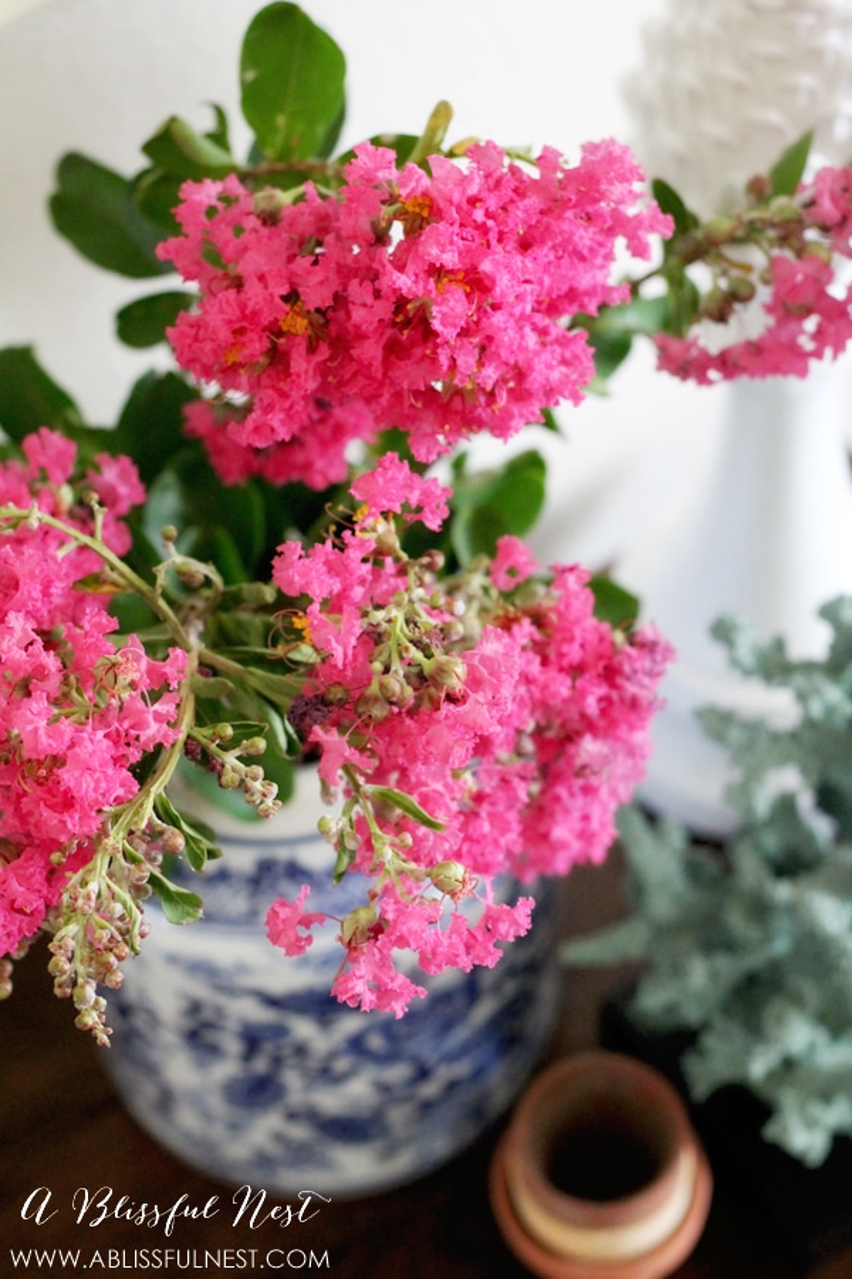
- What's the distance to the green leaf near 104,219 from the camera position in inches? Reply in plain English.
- Somewhere near 24.6 inches.
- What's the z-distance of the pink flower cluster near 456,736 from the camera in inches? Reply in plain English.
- 17.7 inches, roughly.
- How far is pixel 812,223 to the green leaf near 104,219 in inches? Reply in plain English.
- The distance is about 10.2 inches.
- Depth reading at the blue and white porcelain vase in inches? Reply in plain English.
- Around 24.2 inches.
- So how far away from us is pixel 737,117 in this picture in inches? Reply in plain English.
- The depth is 25.2 inches.
